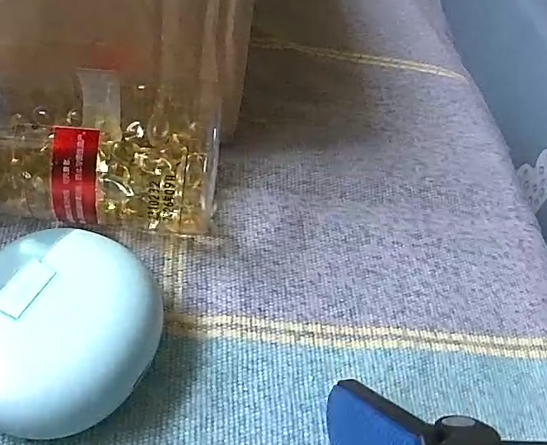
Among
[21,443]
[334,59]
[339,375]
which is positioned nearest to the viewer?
[21,443]

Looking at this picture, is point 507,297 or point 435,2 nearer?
point 507,297

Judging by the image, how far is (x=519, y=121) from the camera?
2.297 feet

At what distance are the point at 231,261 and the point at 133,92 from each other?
61 millimetres

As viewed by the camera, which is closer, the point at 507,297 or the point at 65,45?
the point at 65,45

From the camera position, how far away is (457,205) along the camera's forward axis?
0.23m

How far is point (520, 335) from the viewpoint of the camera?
0.19 meters

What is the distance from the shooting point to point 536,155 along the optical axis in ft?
2.15

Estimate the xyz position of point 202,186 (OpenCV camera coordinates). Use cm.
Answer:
(-2.1, -1.1, 18.2)

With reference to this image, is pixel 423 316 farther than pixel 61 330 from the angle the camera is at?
Yes

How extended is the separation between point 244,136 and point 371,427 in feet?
0.43

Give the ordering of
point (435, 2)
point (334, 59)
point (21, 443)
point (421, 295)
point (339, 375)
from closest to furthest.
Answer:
point (21, 443) < point (339, 375) < point (421, 295) < point (334, 59) < point (435, 2)

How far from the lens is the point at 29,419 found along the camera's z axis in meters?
0.12

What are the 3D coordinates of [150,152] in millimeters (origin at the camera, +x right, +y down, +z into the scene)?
(-36, -21, 180)

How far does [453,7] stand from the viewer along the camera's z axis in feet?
2.94

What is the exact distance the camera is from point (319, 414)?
0.16 metres

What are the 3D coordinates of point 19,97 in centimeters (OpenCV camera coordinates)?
(-8.1, -4.1, 18.3)

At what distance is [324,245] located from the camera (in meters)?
0.20

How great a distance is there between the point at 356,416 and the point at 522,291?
100 millimetres

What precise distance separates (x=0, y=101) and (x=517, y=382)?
0.17 m

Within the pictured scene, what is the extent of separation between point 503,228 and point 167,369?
139 millimetres

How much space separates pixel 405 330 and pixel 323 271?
32mm

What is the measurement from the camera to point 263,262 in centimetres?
18.8
